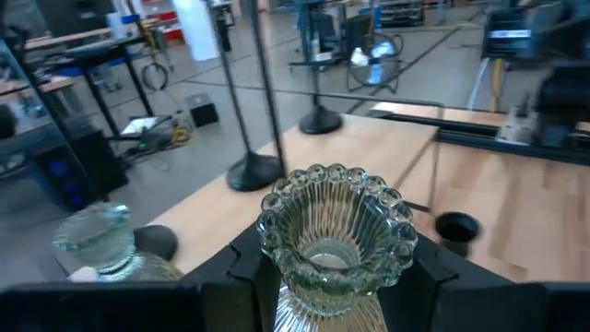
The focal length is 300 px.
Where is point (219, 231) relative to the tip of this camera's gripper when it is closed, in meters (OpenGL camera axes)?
(-0.085, -0.041, -0.176)

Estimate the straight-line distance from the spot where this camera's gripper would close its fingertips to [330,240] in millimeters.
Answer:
12

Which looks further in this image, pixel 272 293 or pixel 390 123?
pixel 390 123

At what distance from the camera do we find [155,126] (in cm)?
319.2

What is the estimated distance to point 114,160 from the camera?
2.356 m

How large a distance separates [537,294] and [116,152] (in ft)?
10.797

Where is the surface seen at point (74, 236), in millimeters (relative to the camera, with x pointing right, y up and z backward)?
(-127, -39, -168)

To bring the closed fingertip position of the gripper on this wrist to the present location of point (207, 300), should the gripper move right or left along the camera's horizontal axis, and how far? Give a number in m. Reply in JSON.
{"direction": "left", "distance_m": 0.021}

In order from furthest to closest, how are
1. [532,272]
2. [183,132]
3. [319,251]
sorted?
[183,132] > [532,272] > [319,251]

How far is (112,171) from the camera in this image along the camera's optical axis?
2354 millimetres

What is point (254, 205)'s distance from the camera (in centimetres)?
31.2

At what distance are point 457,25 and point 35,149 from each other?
5371 mm

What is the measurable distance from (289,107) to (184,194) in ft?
5.179

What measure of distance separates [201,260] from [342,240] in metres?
0.195

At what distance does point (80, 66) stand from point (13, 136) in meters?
0.853

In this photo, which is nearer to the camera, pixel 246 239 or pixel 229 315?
pixel 229 315

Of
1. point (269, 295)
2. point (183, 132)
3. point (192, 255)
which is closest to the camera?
point (269, 295)

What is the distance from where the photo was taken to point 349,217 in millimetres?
93

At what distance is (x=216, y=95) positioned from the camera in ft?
13.310

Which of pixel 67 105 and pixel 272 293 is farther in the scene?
pixel 67 105

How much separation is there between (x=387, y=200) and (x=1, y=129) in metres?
3.104

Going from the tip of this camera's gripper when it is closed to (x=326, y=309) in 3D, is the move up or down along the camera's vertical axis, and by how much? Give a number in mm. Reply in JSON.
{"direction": "down", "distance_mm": 21}

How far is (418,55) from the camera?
3802mm

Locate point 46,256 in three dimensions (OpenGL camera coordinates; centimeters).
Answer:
(-153.7, -54.4, -180.9)

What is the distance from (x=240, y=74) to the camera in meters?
4.642

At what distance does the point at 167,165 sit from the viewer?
2615 mm

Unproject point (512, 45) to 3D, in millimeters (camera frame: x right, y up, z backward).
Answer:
(289, 165, -398)
